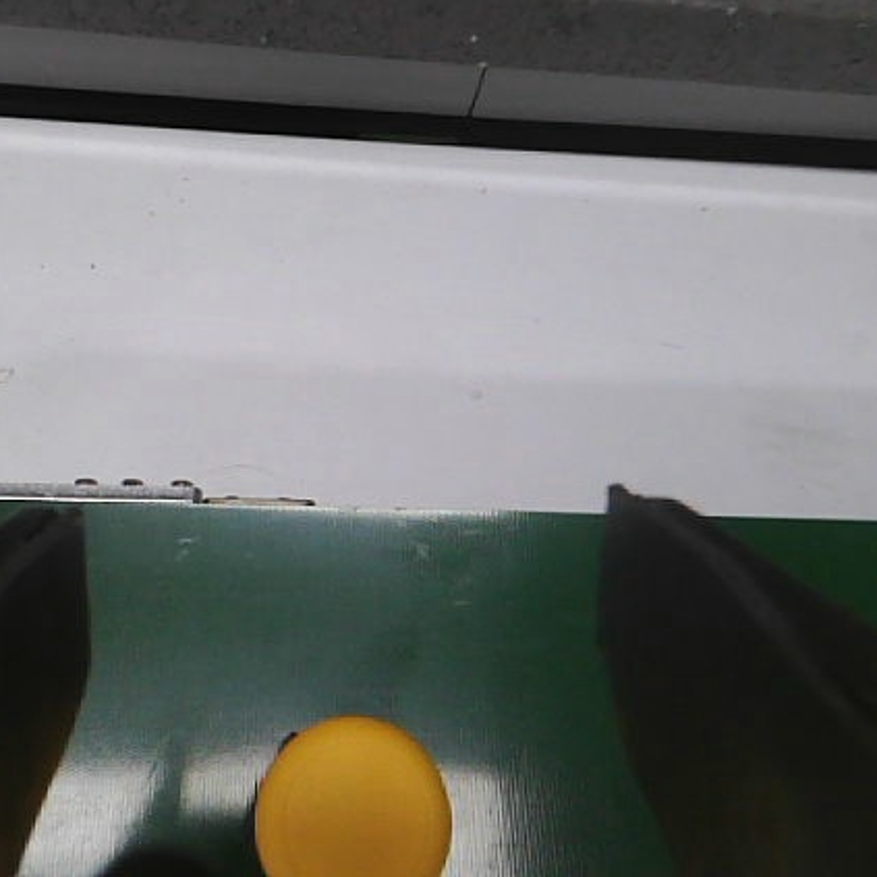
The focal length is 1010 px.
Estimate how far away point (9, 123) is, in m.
0.42
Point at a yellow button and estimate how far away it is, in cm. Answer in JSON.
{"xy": [351, 799], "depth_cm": 18.3}
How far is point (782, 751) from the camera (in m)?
0.08
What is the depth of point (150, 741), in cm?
26.7
